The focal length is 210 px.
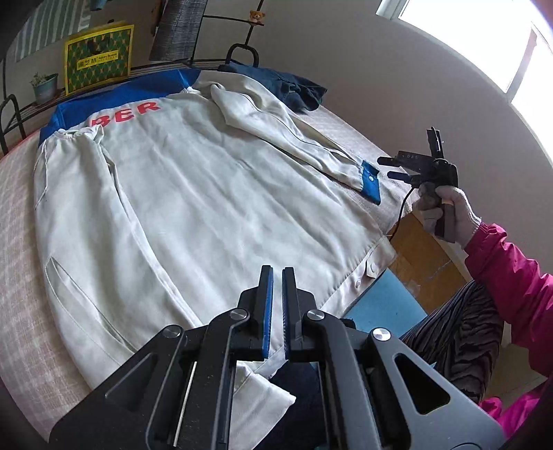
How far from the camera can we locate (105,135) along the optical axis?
0.270 metres

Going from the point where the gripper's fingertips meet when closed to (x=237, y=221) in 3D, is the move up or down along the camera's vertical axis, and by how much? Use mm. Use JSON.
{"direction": "up", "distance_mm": 32}

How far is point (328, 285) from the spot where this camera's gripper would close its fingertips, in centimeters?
14.1

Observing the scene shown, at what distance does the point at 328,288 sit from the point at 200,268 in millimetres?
151

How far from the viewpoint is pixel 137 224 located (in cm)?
19.9

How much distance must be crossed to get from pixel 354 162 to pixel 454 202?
9.45 inches

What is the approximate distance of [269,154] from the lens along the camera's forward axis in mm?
350

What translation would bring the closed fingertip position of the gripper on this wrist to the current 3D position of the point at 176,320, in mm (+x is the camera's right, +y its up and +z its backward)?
(-88, -54, -26)

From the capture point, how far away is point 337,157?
17.61 inches

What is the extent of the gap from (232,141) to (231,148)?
0.020m

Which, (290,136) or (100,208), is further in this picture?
(290,136)

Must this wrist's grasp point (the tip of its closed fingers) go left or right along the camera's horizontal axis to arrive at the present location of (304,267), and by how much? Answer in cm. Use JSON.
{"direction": "right", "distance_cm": 3.2}

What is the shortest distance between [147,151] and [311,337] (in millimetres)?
339

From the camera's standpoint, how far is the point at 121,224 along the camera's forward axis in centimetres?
18.3

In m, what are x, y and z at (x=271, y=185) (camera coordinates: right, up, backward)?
(-0.009, 0.049, -0.312)

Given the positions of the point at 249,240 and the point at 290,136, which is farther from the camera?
the point at 290,136

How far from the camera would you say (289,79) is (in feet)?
1.954

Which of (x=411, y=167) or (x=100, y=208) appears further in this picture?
(x=411, y=167)

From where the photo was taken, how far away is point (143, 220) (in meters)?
0.216

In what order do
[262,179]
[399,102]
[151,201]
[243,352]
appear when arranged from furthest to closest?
1. [399,102]
2. [262,179]
3. [151,201]
4. [243,352]

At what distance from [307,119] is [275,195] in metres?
0.375

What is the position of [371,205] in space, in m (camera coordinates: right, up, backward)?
(0.184, 0.026, -0.388)

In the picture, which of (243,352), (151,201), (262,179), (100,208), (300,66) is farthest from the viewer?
(300,66)

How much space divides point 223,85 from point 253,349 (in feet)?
1.849

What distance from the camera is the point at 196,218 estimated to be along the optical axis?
24.3 centimetres

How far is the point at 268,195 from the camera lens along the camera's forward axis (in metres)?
0.301

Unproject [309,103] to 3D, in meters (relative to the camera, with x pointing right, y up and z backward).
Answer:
(0.101, 0.360, -0.593)
